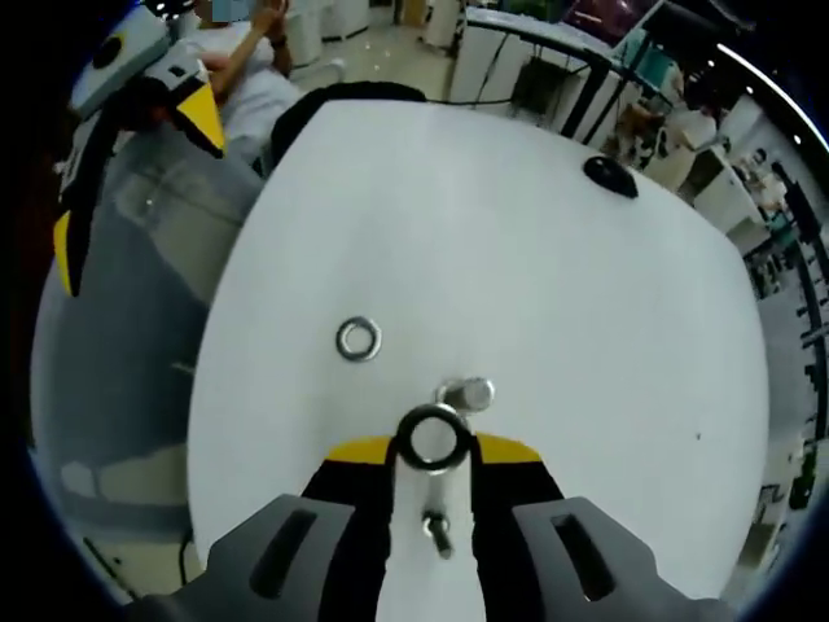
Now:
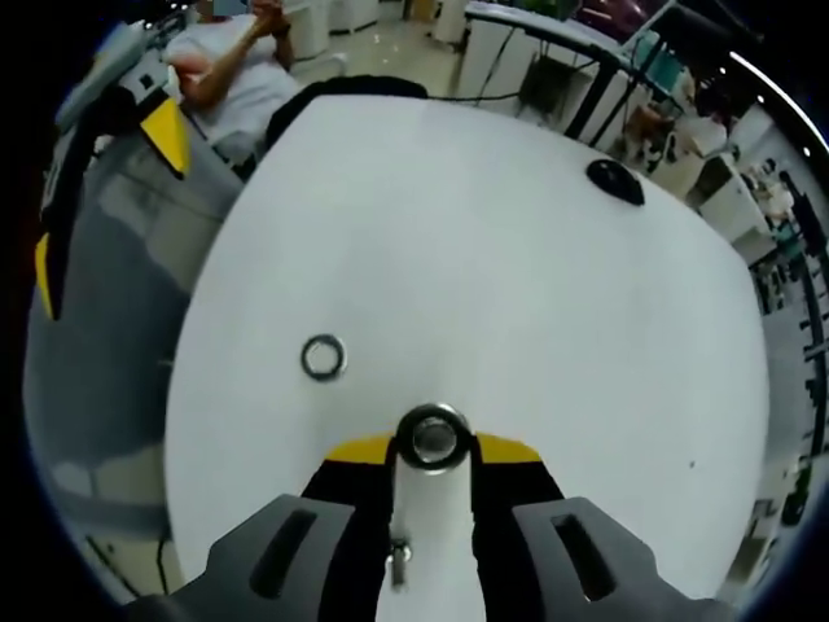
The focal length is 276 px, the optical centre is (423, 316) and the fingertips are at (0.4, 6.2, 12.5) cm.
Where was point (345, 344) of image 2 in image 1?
[377, 326]
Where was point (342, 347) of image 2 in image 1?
[375, 329]
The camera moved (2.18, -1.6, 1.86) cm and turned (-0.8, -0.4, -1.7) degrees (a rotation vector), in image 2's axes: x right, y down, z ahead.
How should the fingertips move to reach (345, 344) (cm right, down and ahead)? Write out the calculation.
Same point in image 1: (377, 326)
Lens distortion: small
Without the rotation = (377, 326) rotated by (0.8, 0.4, 1.7) degrees = (379, 321)
Shift in x = 379 − 345 = 34 px
Pixels from centre = 379 − 423 = -44 px
Depth = (focal length × move right − pixels from centre × move ahead) ÷ shift = (276 × 2.18 − (-44) × 1.86) ÷ 34 = (601.68 − (-81.84)) ÷ 34 = 683.52 ÷ 34 = 20.1 cm
Right of the camera ≈ -5.9 cm
Down from the camera ≈ 2.1 cm
Offset = (right, down, depth) − fingertips = (-5.9, 2.1, 20.1) − (0.4, 6.2, 12.5) = (-6.3, -4.1, 7.6) cm
Would the fingertips close on that exact spot? no
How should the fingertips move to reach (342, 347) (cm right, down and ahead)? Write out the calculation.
Same point in image 1: (375, 329)
Lens distortion: small
Without the rotation = (375, 329) rotated by (0.8, 0.4, 1.7) degrees = (377, 324)
Shift in x = 377 − 342 = 35 px
Pixels from centre = 377 − 423 = -46 px
Depth = (focal length × move right − pixels from centre × move ahead) ÷ shift = (276 × 2.18 − (-46) × 1.86) ÷ 35 = (601.68 − (-85.56)) ÷ 35 = 687.24 ÷ 35 = 19.6 cm
Right of the camera ≈ -6.0 cm
Down from the camera ≈ 2.3 cm
Offset = (right, down, depth) − fingertips = (-6.0, 2.3, 19.6) − (0.4, 6.2, 12.5) = (-6.4, -3.9, 7.1) cm
Would the fingertips close on that exact spot? no
